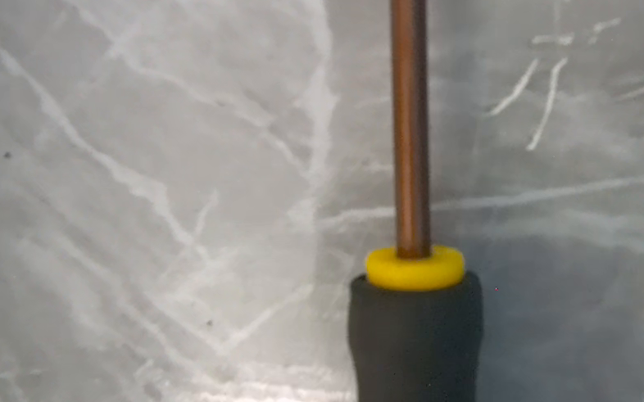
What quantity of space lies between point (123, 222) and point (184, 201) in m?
0.01

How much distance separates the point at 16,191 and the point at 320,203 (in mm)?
52

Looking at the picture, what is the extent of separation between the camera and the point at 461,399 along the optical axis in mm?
71

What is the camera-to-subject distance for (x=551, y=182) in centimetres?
7.8

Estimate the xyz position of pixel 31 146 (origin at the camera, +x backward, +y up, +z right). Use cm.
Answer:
(-10.4, 0.8, -4.5)

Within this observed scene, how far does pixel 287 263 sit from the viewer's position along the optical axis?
9.3 centimetres

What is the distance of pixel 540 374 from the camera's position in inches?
3.25

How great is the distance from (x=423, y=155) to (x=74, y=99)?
57 millimetres

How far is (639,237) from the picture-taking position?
7.4 centimetres

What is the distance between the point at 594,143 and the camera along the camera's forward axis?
7.5 centimetres

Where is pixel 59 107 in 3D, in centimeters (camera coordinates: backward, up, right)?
(-10.1, 1.3, -4.0)

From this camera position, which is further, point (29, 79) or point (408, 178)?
point (29, 79)

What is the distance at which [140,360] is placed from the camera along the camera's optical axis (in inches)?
4.12

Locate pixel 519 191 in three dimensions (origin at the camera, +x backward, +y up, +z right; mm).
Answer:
(-79, 1, 30)

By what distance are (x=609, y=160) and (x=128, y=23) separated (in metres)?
0.07

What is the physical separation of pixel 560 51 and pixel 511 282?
0.109 ft

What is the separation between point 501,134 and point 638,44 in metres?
0.02

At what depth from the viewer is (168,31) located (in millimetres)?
93

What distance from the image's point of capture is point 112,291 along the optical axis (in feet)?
0.34

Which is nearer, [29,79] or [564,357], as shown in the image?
[564,357]
